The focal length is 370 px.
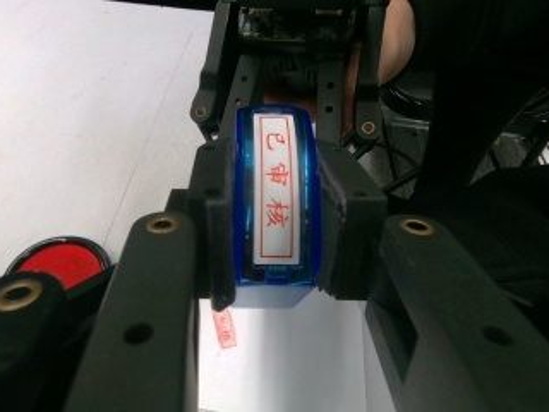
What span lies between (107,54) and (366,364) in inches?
15.38

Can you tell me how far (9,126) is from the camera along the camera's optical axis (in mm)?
313

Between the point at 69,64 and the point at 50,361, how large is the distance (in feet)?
1.336

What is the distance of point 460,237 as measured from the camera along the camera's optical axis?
296mm

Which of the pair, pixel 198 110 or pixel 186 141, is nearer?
pixel 198 110

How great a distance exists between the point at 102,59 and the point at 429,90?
0.676 metres

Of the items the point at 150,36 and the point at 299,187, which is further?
the point at 150,36

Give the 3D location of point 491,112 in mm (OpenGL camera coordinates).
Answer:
(211, 91, -380)

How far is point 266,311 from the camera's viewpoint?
0.790 ft

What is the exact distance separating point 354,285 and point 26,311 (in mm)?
70

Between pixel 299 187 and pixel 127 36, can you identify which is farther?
pixel 127 36

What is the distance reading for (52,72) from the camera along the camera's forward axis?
0.363 m

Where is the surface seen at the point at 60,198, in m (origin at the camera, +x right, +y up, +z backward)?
(-0.165, 0.006, -0.274)

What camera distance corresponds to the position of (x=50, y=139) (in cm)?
30.9

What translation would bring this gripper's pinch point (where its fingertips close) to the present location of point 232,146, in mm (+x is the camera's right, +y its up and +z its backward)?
(-8, 13, -3)

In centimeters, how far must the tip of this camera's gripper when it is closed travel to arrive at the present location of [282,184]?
0.9

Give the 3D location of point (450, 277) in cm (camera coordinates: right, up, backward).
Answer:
(3.0, -1.2, -6.7)

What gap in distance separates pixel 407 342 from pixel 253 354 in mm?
167

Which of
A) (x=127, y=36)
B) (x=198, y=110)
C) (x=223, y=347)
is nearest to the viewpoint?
(x=198, y=110)

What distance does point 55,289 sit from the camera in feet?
0.196

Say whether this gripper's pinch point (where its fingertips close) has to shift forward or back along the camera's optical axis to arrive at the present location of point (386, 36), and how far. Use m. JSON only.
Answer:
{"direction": "forward", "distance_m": 0.096}

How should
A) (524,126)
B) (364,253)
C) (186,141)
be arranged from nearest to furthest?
(364,253) → (186,141) → (524,126)

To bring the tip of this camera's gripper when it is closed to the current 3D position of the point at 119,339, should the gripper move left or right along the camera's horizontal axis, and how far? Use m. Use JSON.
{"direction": "left", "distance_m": 0.017}

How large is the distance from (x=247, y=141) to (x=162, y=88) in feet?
0.980

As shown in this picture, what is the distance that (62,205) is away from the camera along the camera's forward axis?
0.886 feet

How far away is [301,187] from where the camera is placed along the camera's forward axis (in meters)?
0.102

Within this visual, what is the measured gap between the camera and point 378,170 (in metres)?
1.158
